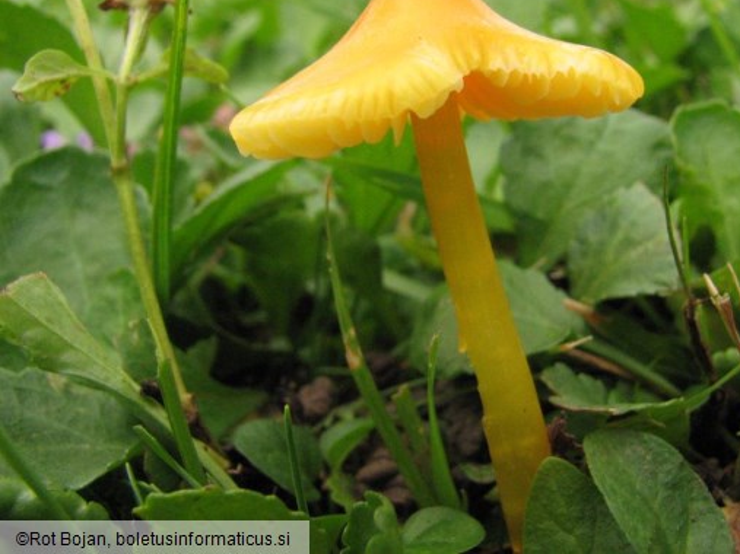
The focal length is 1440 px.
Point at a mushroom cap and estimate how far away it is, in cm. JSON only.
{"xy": [426, 70], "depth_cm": 12.7}
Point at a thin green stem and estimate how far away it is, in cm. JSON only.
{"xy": [117, 140], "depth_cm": 15.1}
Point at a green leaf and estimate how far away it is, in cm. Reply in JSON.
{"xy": [720, 177], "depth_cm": 16.7}
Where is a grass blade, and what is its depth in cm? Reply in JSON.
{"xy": [170, 126], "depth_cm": 15.0}
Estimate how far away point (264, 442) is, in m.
0.150
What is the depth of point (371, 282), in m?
0.172
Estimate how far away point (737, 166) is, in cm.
16.6
